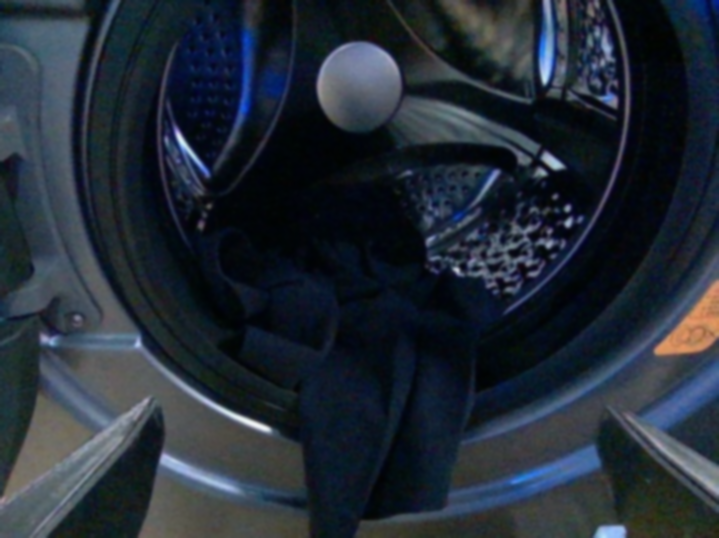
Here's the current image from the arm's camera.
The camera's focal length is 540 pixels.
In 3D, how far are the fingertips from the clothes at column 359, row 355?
approx 31 cm
